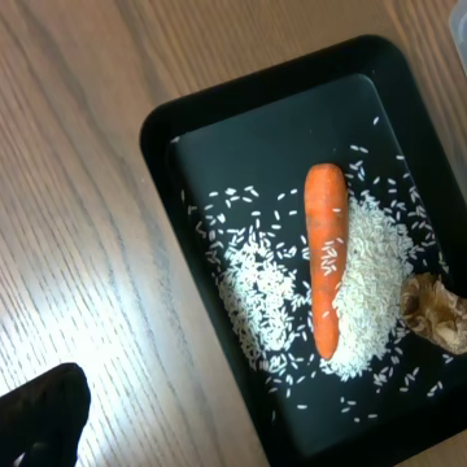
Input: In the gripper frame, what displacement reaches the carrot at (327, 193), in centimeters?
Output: You'd move 2.7cm to the right, 3.1cm down and 20.2cm forward.
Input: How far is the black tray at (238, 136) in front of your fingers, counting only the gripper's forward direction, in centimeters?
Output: 23.7cm more.
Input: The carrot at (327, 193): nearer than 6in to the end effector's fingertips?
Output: No.
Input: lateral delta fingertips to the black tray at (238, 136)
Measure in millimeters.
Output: 37mm to the left.
